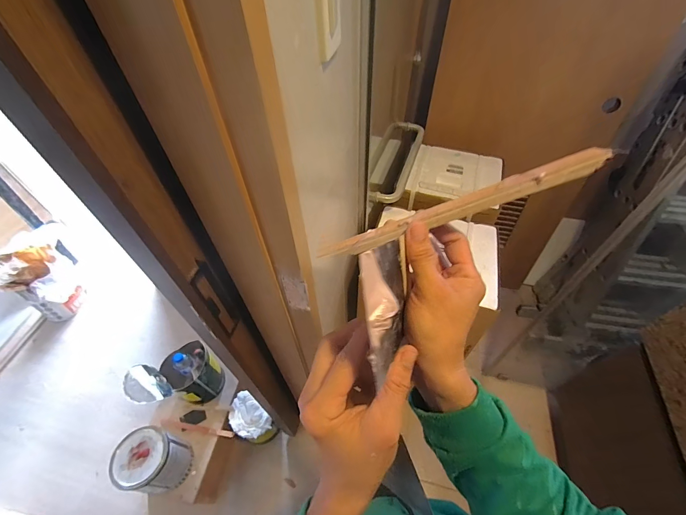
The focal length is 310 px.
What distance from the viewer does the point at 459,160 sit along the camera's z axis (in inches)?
48.52

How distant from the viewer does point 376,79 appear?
3.543 feet

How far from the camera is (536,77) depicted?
1.208 metres

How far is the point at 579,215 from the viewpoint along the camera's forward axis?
174.2 centimetres

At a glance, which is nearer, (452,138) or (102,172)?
(102,172)

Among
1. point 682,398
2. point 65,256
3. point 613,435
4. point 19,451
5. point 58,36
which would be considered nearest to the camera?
point 58,36

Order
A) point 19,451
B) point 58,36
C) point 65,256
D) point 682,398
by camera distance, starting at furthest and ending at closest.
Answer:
1. point 65,256
2. point 19,451
3. point 682,398
4. point 58,36

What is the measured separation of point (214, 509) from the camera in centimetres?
118.9

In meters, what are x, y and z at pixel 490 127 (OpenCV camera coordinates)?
(0.652, -0.575, 1.385)

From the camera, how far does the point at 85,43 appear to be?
0.906ft

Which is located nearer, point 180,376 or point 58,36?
point 58,36

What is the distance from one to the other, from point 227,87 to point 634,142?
1.707 metres

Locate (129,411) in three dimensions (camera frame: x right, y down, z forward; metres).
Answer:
(-0.970, 0.700, 1.421)

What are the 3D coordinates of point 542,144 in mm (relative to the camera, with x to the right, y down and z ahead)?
(886, -500, 1388)

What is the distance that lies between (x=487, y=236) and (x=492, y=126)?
2.318 ft

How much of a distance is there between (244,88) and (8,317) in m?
2.414

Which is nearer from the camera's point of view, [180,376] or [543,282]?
[180,376]

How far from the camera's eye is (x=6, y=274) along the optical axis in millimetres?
1477

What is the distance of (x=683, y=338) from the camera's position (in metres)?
0.834

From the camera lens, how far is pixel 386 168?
1177 millimetres

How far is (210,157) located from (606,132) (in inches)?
63.04

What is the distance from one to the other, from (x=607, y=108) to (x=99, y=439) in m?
2.513

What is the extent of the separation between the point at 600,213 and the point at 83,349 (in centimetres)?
287.1
